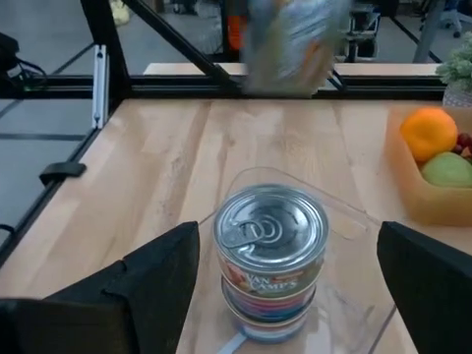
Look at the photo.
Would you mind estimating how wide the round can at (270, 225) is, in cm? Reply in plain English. In reality, the round can at (270, 225) is 7 cm wide.
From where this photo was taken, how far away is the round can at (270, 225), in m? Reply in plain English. The estimated depth of the round can at (270, 225) from the camera is 0.22 m.
